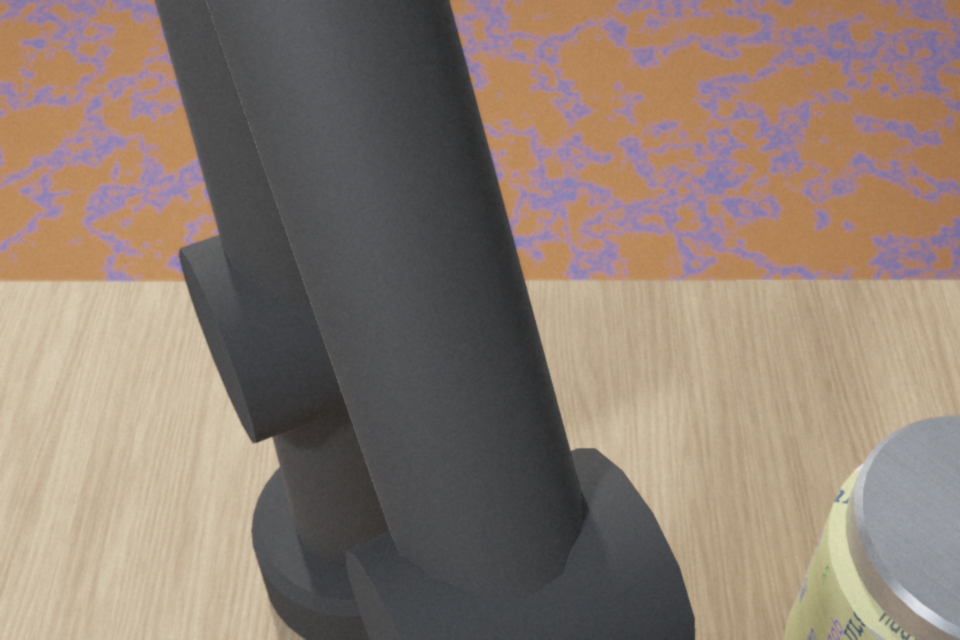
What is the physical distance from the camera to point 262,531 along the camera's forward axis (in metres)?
0.40

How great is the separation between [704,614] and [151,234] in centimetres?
152.6

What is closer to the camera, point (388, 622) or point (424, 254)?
point (424, 254)

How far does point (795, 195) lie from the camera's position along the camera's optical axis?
184.4 cm

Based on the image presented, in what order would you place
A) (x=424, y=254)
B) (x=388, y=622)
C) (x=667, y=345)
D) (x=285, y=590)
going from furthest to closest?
1. (x=667, y=345)
2. (x=285, y=590)
3. (x=388, y=622)
4. (x=424, y=254)

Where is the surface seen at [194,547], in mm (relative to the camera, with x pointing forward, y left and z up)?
(437, 107, -85)

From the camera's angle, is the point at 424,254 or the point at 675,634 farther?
the point at 675,634

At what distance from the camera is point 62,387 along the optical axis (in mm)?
488

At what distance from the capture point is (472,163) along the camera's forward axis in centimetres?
22.1

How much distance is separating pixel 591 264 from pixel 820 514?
1318mm

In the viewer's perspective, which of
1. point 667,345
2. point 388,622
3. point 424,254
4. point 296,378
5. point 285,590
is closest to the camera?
point 424,254

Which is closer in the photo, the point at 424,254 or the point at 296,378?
the point at 424,254

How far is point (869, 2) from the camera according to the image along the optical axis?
2.19 meters

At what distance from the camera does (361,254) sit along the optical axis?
216 millimetres

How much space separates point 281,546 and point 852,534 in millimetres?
186

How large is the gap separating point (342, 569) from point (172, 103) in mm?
1756

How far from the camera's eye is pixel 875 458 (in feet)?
1.12

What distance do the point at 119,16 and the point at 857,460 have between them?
201.4 cm

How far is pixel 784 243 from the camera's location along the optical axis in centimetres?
177.5

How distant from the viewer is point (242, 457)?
464 mm

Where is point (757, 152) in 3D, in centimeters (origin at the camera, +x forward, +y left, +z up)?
(191.2, -45.4, 27.4)

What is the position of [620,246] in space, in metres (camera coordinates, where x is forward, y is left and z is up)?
(1.775, -0.213, 0.112)

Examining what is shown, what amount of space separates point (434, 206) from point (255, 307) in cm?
9.3
